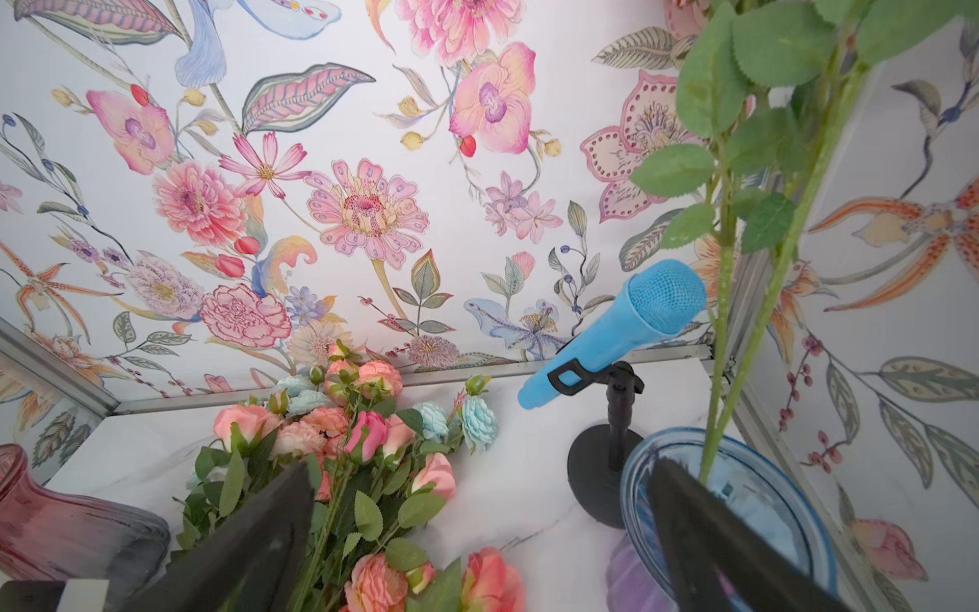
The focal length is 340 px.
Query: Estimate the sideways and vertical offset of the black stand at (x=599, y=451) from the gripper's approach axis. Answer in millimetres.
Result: Right by 151 mm, down by 272 mm.
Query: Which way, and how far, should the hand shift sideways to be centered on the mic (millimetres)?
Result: Right by 122 mm.
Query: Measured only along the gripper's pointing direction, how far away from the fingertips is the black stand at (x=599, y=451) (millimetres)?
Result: 242 mm.
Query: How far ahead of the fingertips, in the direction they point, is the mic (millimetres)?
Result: 143 mm.
